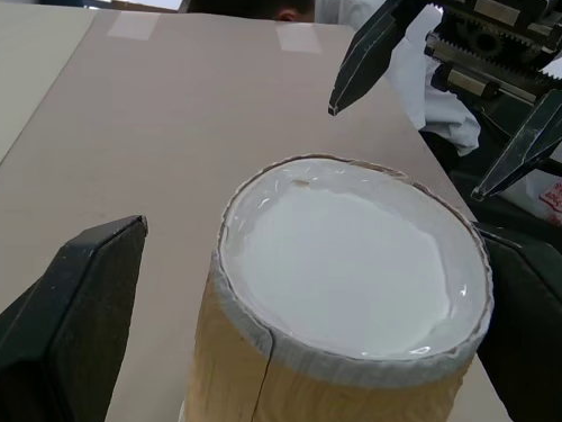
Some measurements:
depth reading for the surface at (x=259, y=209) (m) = 0.094
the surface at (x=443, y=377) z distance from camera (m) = 0.075
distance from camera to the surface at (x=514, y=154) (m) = 0.156
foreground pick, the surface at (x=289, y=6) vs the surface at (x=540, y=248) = surface at (x=540, y=248)
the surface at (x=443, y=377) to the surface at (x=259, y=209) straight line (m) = 0.046
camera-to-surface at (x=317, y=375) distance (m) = 0.071
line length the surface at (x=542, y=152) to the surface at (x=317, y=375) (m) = 0.128
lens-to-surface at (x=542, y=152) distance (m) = 0.156
